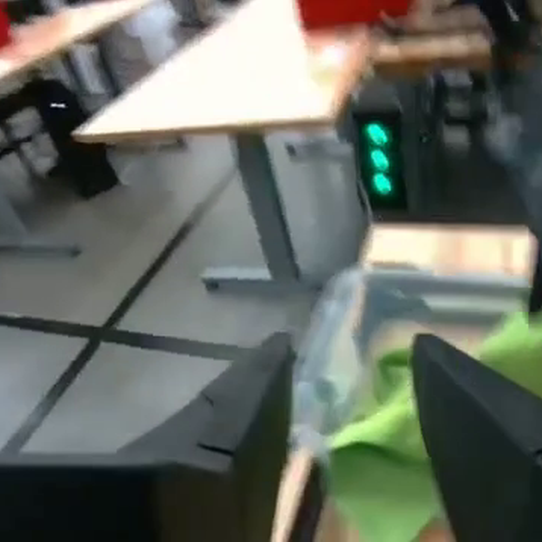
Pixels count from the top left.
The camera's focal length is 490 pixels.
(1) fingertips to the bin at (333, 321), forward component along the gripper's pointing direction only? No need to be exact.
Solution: 0.29 meters.
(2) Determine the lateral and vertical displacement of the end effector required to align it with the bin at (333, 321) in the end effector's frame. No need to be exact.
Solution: Right by 0.01 meters, then down by 0.13 meters.
